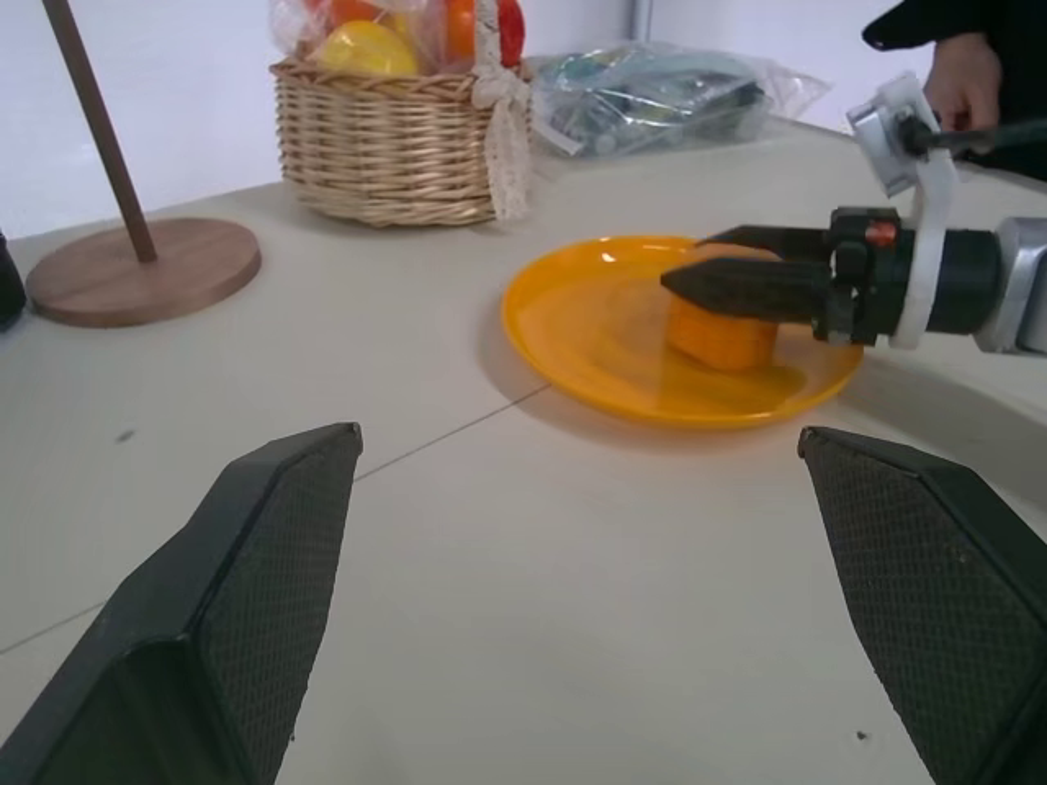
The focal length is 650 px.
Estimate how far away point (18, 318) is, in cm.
38.0
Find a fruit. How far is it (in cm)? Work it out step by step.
Position in the image: (720, 336)
Edge pixels: (667, 324), (772, 354)
Size in the image = √((772 - 667)² + (354 - 324)²) = 109 px
True size ≈ 5.4 cm
Depth = focal length · true size / size in the image = 650 · 5.4 / 109 = 32.2 cm
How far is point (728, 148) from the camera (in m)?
0.656
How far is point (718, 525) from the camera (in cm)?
25.5
